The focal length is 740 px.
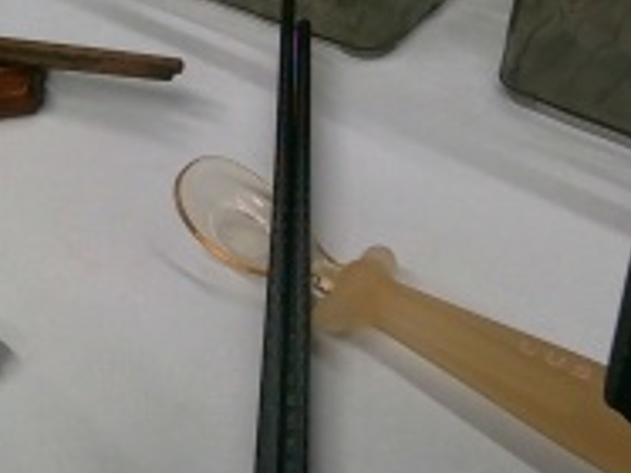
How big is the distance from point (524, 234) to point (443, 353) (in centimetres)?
4.8

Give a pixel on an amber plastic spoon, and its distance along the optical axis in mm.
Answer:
(423, 332), 168 mm

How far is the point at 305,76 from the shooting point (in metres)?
0.23

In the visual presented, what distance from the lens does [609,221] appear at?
0.649 feet

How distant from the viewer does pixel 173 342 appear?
17.5 centimetres

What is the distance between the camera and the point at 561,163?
212 millimetres

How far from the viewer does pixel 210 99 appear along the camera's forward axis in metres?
0.24

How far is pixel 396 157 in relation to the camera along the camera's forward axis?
217mm

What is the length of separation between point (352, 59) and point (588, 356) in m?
0.12

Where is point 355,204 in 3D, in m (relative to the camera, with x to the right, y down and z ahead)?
(0.010, -0.009, 0.205)

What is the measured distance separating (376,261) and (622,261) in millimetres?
60

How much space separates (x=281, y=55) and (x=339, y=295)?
9.3 cm

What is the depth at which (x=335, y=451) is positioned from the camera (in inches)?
6.24

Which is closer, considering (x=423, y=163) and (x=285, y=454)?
(x=285, y=454)

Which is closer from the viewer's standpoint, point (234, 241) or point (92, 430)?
point (92, 430)

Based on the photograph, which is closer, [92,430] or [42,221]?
[92,430]

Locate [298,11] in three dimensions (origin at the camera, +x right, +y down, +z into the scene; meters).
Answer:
(-0.006, -0.077, 0.251)

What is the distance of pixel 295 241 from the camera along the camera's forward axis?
18.3 cm
